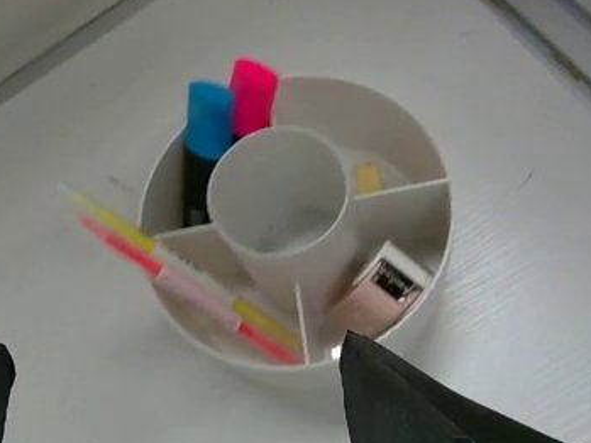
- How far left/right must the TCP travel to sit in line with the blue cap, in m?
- right: 0.013 m
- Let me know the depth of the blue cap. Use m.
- 0.315 m
